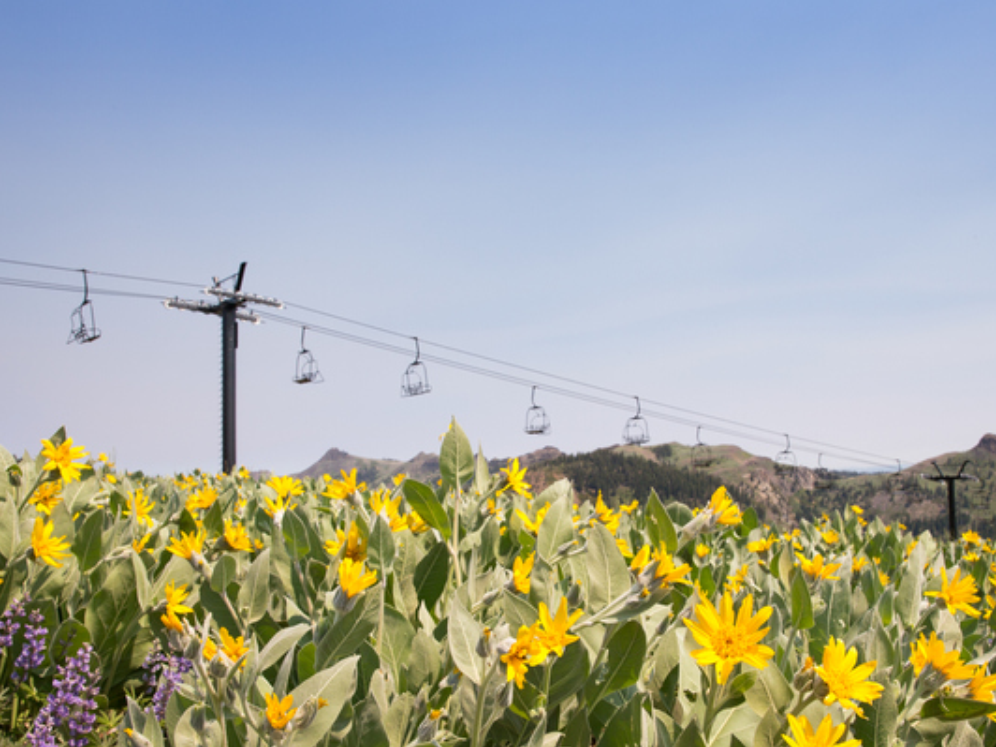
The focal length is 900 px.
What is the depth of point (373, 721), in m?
0.764
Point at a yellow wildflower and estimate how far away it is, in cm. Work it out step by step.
Position in the image: (729, 635)
Endpoints: (684, 618), (772, 652)
Size in the image = sqrt((772 - 684)**2 + (652 - 618)**2) = 94 px
Physical size ~ 7.7 cm
Distance = focal length * physical size / size in the image = 900 * 7.7 / 94 = 73.7 cm
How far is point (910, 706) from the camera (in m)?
0.880
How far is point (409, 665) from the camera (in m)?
0.922
